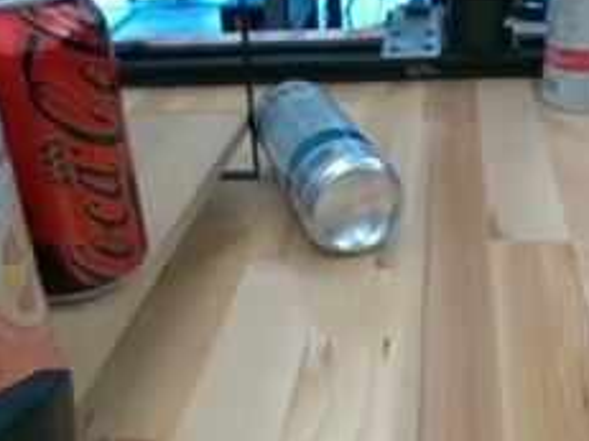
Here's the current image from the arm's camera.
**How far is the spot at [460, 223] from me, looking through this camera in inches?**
The camera is 19.8 in from the spot at [460, 223].

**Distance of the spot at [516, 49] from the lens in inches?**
Depth: 28.5 in.

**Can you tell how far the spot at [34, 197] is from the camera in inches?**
Maybe 12.9 in.

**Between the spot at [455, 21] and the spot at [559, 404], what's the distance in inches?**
About 17.2 in, straight-line.

